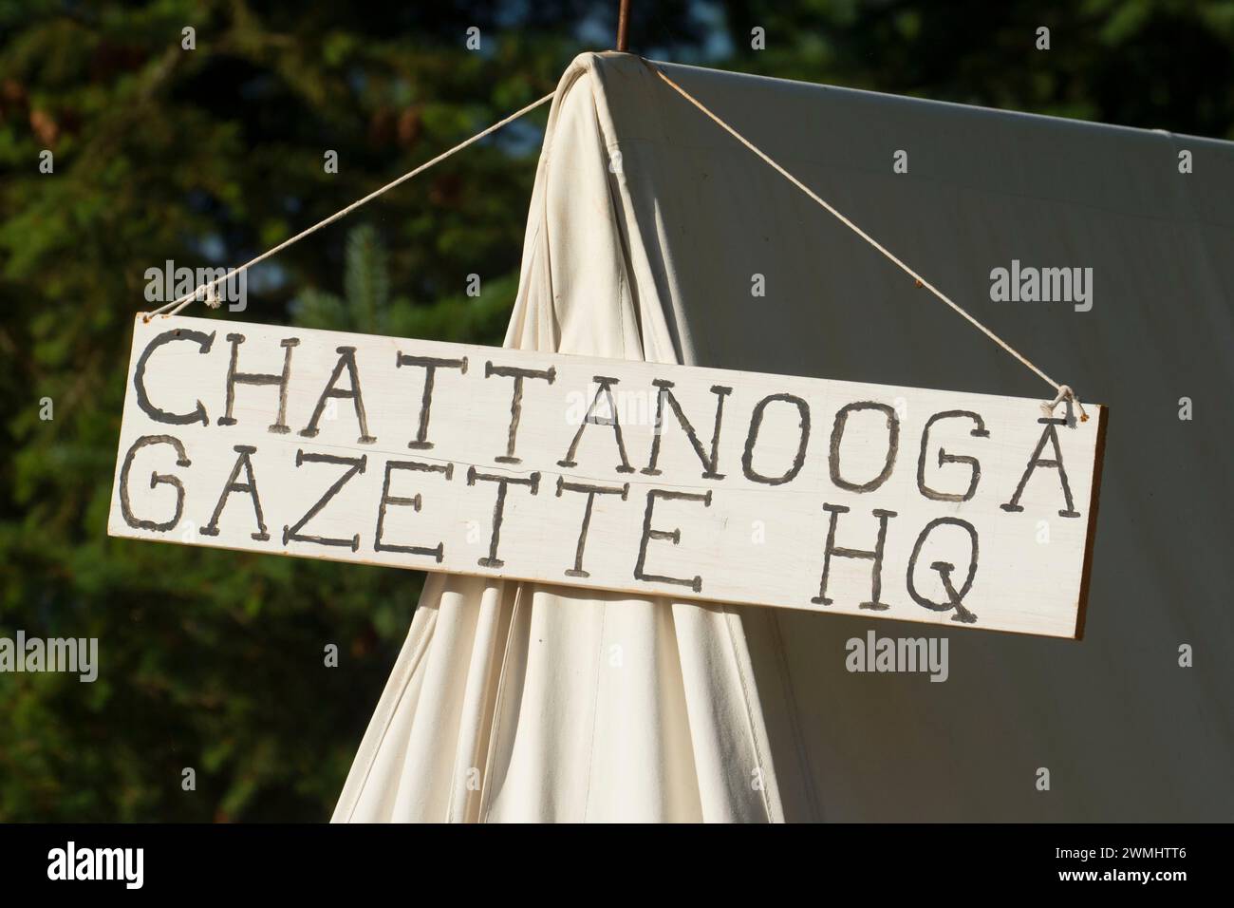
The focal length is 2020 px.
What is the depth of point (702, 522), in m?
1.831
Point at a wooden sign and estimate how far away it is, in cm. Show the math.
Pixel: (612, 472)
Edge pixels: (123, 427), (1093, 517)
Apparent span = √((1093 - 123)² + (517 - 427)²) = 974 px
Physical span ≈ 89.0 cm
Distance = focal length · physical span / apparent span = 2020 · 89.0 / 974 = 184.6 cm
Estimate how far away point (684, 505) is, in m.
1.834
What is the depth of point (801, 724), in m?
1.920
